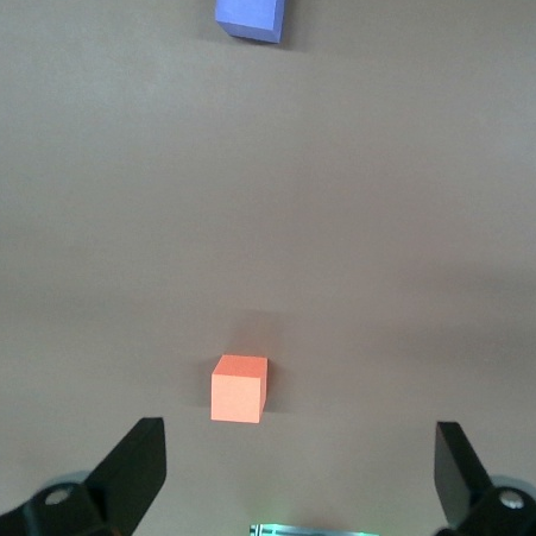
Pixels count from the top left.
**Question:** is the orange block thinner than 40 millimetres across
**Answer:** No.

**Question:** In this picture, how far from the camera is the orange block?
**Answer:** 568 millimetres from the camera.

